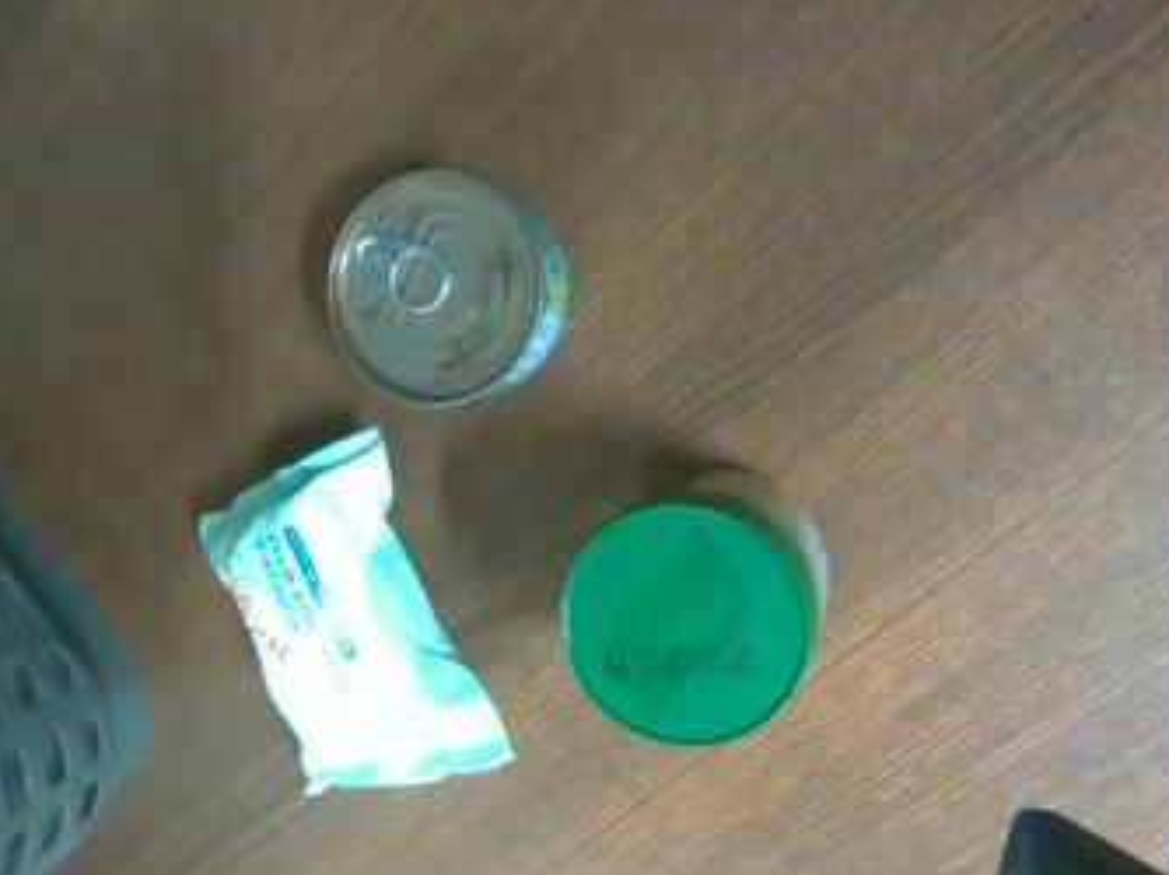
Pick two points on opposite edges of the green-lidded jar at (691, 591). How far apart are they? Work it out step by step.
True size ≈ 6.2 cm
Edges: (652, 505), (752, 725)
Apparent size = √((752 - 652)² + (725 - 505)²) = 242 px
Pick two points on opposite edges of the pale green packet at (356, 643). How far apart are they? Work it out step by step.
True size ≈ 11.6 cm
Edges: (285, 471), (414, 781)
Apparent size = √((414 - 285)² + (781 - 471)²) = 336 px
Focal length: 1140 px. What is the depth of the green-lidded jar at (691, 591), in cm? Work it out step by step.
Depth = focal length · true size / apparent size = 1140 · 6.2 / 242 = 29.2 cm
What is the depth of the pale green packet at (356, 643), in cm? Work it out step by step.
Depth = focal length · true size / apparent size = 1140 · 11.6 / 336 = 39.4 cm
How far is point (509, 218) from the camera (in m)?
0.358
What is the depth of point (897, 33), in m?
0.339
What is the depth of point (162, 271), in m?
0.446
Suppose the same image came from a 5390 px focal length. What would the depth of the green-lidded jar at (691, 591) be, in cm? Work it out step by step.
Depth = focal length · true size / apparent size = 5390 · 6.2 / 242 = 138.1 cm
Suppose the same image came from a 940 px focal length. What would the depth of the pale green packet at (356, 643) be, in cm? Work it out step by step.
Depth = focal length · true size / apparent size = 940 · 11.6 / 336 = 32.5 cm
